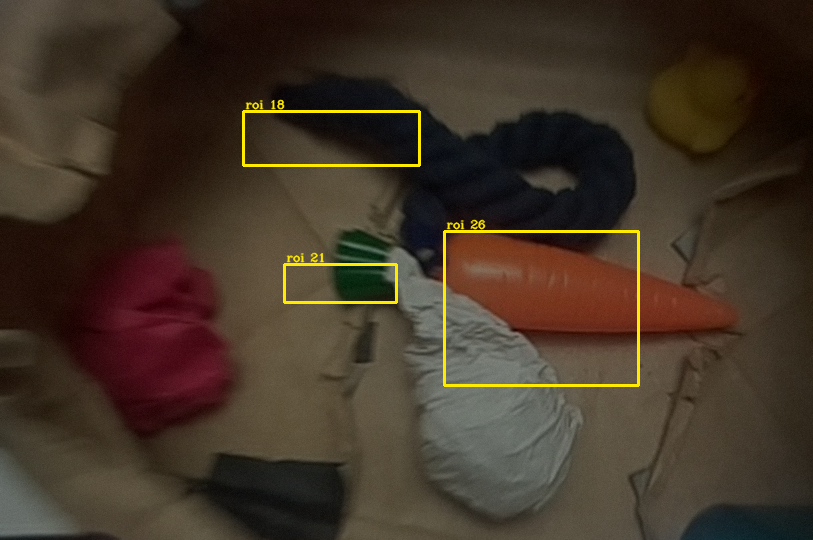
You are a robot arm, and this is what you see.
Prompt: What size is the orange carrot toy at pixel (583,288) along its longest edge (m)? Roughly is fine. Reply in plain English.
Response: The longest side of the orange carrot toy at pixel (583,288) is approximately 0.10 metres.

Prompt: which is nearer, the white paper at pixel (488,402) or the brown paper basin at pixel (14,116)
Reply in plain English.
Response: Comparing how far the white paper at pixel (488,402) and the brown paper basin at pixel (14,116) are from the camera, the nearer is the brown paper basin.

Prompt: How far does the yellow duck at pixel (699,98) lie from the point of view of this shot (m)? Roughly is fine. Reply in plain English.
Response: The photo places the yellow duck at pixel (699,98) at a depth of 0.21 metres.

